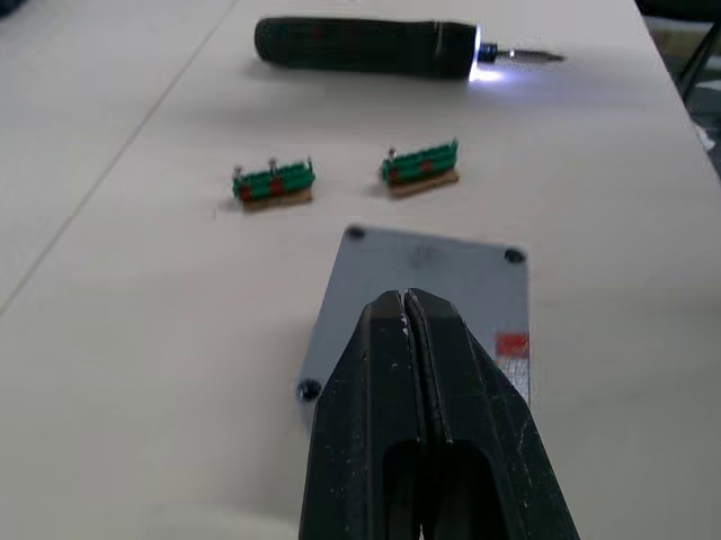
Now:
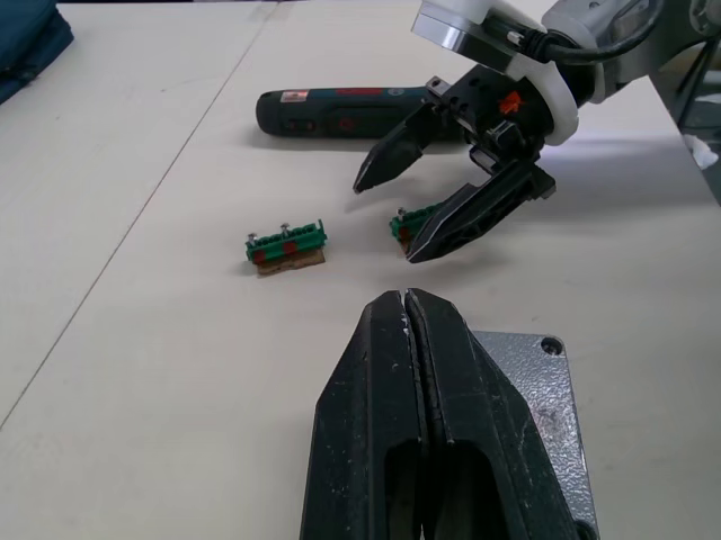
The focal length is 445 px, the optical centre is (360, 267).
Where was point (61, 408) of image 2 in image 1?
[38, 330]
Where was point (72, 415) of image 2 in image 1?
[49, 337]
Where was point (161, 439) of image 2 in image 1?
[136, 364]
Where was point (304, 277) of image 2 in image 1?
[290, 214]
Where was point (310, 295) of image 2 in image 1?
[295, 232]
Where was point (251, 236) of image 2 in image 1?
[238, 171]
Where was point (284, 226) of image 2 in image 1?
[272, 162]
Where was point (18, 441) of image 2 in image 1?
out of view
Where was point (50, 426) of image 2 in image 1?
[26, 347]
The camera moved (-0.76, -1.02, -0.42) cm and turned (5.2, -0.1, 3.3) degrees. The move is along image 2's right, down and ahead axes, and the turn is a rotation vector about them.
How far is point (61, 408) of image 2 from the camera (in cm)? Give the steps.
Match in image 1: (38, 330)
Lens distortion: small
Corrected for the turn = (38, 330) rotated by (-5.2, 0.1, -3.3) degrees = (38, 391)
Parallax in x = 38 - 61 = -23 px
Pixels from centre = 38 - 360 = -322 px
Depth = (focal length * move right - pixels from centre * move ahead) / parallax = (445 * (-0.76) - (-322) * (-0.42)) / (-23) = (-338.2 - 135.24) / (-23) = -473.44 / (-23) = 20.6 cm
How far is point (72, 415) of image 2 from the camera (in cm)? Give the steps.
Match in image 1: (49, 337)
Lens distortion: small
Corrected for the turn = (49, 337) rotated by (-5.2, 0.1, -3.3) degrees = (50, 397)
Parallax in x = 50 - 72 = -22 px
Pixels from centre = 50 - 360 = -310 px
Depth = (focal length * move right - pixels from centre * move ahead) / parallax = (445 * (-0.76) - (-310) * (-0.42)) / (-22) = (-338.2 - 130.2) / (-22) = -468.4 / (-22) = 21.3 cm
